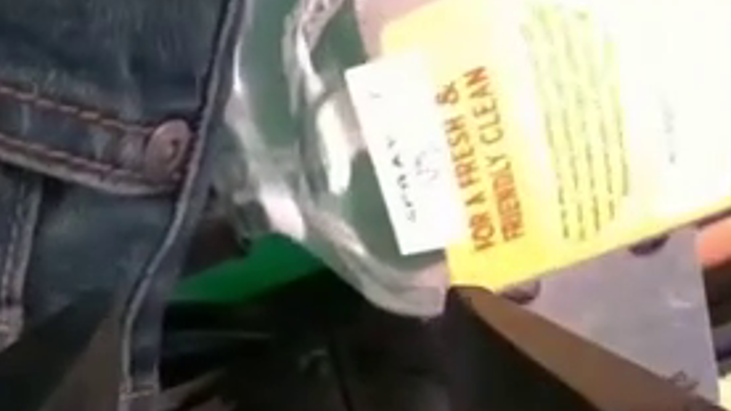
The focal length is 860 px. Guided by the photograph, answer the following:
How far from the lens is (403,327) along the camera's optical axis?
20.2 centimetres

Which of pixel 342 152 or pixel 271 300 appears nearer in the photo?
pixel 342 152

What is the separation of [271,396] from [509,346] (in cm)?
10.4

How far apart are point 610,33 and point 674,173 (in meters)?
0.03

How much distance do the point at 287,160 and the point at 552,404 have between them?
0.292 ft

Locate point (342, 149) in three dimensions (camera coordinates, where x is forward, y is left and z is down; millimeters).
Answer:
(151, 5, -10)

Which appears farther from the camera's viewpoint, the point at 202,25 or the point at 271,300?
the point at 271,300

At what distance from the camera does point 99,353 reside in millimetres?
84

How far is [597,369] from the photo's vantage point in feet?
0.28

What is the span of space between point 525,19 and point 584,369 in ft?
0.24

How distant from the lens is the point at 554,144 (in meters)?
0.15

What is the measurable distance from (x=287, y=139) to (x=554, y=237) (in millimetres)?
52

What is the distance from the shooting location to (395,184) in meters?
0.15

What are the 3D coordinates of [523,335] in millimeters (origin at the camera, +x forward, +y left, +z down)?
(93, -16, 13)

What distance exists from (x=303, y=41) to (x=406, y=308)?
60 mm

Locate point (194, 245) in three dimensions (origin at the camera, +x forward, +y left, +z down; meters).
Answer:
(0.182, 0.037, 0.009)

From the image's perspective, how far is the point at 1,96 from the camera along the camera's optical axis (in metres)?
0.12

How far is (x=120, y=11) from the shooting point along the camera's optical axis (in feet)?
0.42

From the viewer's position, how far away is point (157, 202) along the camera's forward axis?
0.452 feet

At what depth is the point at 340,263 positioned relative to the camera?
17.2 centimetres
